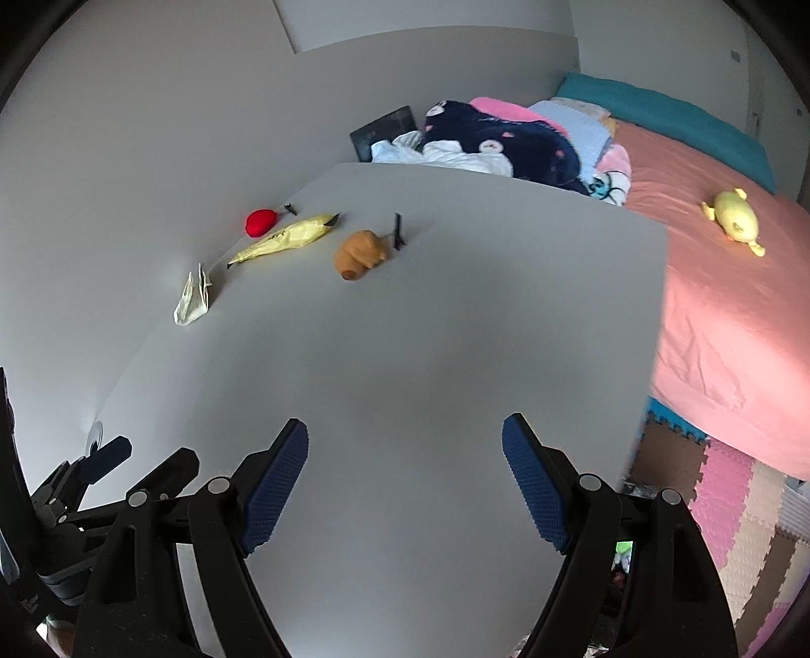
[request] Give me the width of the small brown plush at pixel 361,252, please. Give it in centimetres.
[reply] 4.9 centimetres.
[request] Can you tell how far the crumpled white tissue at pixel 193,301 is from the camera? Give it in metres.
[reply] 0.312 metres.
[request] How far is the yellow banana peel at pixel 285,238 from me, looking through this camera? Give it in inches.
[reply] 12.5 inches.
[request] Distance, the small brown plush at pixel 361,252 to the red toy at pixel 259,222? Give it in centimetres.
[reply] 21.3 centimetres.
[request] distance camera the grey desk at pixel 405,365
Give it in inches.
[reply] 8.3 inches.
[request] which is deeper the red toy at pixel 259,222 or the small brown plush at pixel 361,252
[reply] The red toy.
